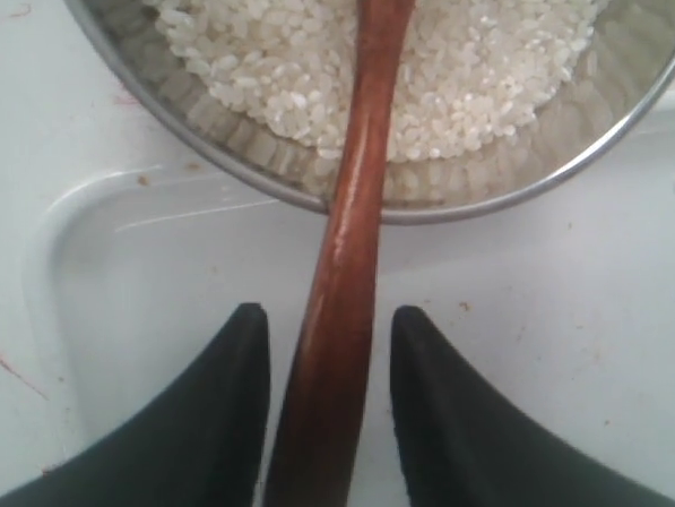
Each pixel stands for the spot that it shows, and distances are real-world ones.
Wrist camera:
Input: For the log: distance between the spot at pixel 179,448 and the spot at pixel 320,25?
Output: 9.7 centimetres
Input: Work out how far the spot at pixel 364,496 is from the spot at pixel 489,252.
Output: 9.3 centimetres
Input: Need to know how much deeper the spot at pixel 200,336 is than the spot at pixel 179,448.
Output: 10.1 centimetres
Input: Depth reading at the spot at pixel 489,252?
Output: 19.3 centimetres
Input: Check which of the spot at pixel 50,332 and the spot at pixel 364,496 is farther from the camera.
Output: the spot at pixel 364,496
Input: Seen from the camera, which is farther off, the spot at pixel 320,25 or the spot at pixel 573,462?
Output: the spot at pixel 320,25
